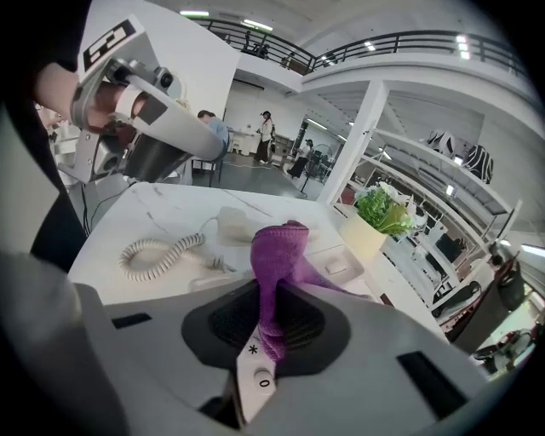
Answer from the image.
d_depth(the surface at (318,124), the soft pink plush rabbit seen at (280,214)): No soft pink plush rabbit in this image
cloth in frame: True
